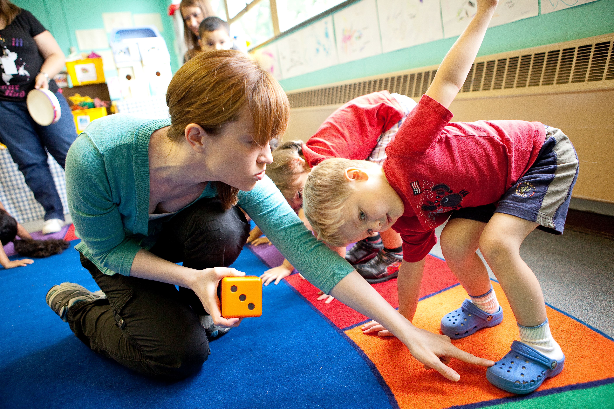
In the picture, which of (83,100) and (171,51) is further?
(171,51)

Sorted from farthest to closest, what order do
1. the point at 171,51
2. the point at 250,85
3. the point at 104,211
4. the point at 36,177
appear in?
the point at 171,51 → the point at 36,177 → the point at 104,211 → the point at 250,85

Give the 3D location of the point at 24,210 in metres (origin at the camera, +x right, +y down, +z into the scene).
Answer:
(-1.69, 0.04, 2.22)

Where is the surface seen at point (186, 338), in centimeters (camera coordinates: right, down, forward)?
(-25, 27, 76)

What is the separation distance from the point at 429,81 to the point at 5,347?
65.8 inches

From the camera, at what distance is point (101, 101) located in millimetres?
2400

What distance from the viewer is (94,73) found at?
2461 millimetres

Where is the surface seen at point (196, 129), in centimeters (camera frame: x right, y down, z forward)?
(-18, -12, 61)

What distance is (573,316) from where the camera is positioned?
80cm

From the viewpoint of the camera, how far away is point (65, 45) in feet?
13.6

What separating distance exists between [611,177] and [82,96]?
2856 millimetres

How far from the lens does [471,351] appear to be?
2.47 feet

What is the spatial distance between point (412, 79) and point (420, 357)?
1329 millimetres

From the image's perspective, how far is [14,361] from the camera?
0.89m

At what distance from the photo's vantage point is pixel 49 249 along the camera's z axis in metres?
1.67

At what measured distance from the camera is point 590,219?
126cm

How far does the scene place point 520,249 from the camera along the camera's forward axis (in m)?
1.20

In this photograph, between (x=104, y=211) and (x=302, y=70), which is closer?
(x=104, y=211)

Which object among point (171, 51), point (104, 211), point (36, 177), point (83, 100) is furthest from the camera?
point (171, 51)

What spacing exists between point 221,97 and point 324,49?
1921 mm

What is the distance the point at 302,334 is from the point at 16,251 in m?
1.63

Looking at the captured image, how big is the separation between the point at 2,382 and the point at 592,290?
53.9 inches

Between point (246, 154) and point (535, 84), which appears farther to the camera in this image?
point (535, 84)
